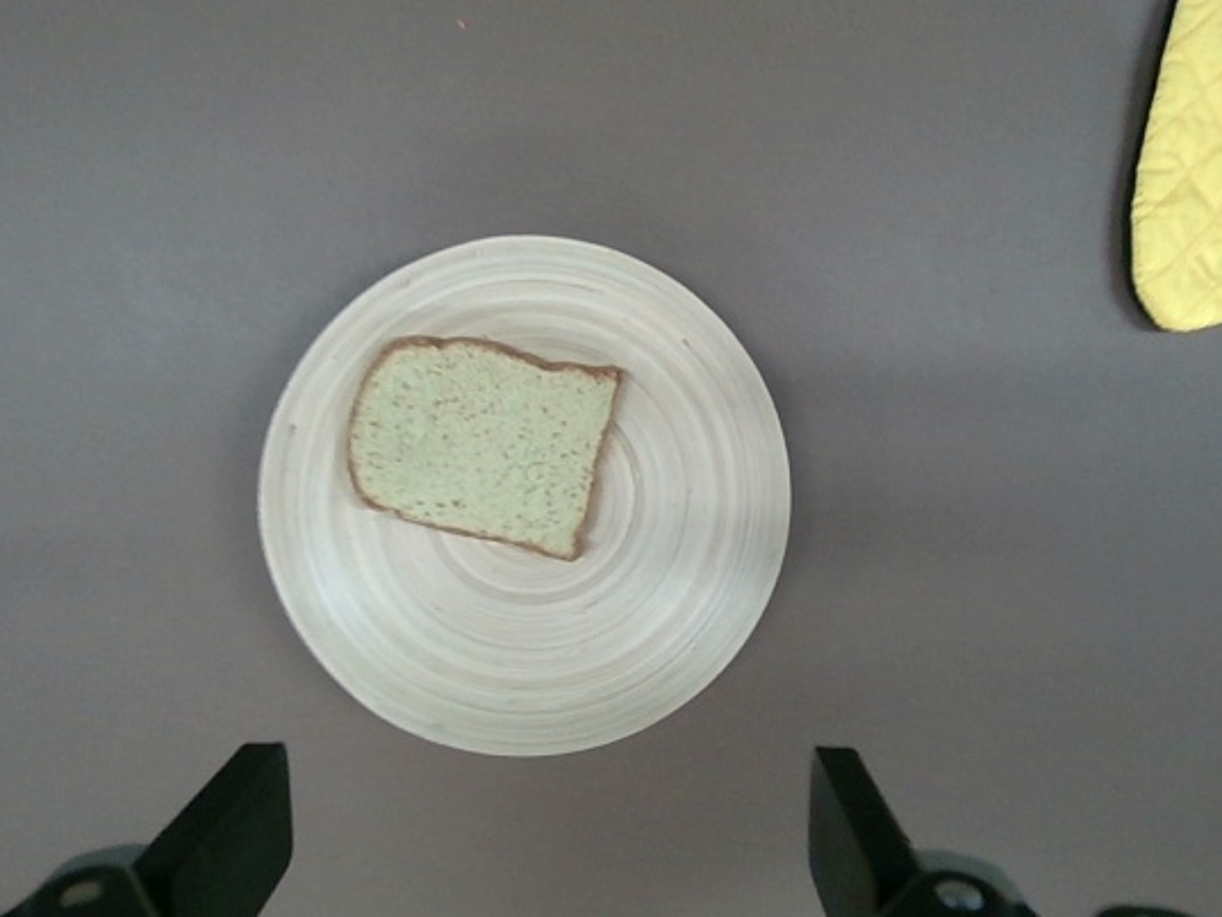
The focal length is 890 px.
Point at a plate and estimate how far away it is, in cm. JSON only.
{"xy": [485, 647], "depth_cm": 53.4}
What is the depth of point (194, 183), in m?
0.499
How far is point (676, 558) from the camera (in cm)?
53.7
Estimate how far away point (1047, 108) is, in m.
0.542
